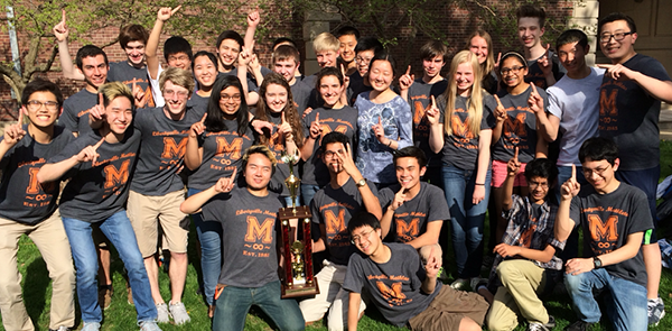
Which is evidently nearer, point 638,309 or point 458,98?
point 638,309

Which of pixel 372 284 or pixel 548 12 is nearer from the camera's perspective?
pixel 372 284

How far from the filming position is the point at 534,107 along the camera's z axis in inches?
183

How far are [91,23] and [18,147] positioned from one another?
295 inches

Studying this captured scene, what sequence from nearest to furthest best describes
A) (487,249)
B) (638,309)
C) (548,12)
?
(638,309)
(487,249)
(548,12)

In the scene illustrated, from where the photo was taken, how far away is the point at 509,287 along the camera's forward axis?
4.20 metres

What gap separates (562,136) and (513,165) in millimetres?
843

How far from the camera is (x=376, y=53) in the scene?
18.3 feet

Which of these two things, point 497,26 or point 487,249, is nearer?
point 487,249

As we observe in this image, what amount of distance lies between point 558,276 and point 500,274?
574 mm

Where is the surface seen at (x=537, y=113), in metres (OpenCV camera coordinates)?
(1.84, -0.47, 4.72)

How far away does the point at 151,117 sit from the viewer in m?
4.60

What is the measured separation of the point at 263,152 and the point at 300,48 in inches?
421

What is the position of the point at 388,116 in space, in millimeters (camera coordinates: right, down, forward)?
(498, -471, 4922)

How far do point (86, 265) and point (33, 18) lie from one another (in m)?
7.88

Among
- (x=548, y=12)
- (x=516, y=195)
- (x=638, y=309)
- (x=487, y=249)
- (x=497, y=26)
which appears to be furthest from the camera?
(x=548, y=12)

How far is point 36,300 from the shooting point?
5.21 m

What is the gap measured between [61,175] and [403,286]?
9.34ft

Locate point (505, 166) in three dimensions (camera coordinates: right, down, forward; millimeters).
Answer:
(1657, 11, 5027)

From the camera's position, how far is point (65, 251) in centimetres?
426

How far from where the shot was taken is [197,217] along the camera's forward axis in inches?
185

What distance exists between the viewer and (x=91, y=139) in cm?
426

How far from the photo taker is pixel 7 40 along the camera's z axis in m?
13.6
